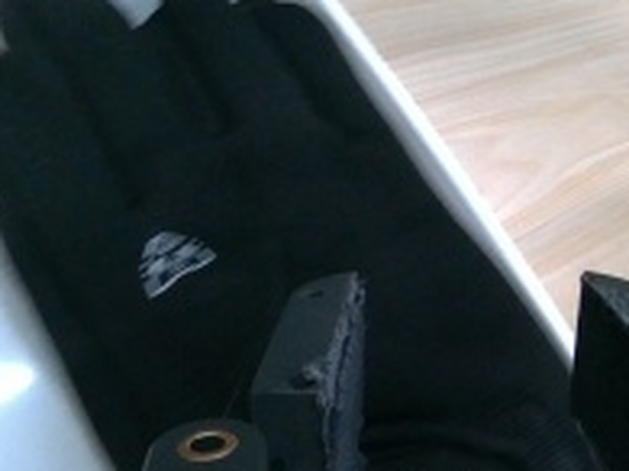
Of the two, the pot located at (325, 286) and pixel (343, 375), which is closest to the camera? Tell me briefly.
I don't see the pot anywhere in the frame.
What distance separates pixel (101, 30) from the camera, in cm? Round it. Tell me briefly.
Roughly 19 cm.
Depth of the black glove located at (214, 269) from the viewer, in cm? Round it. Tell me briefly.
I'd estimate 16 cm.
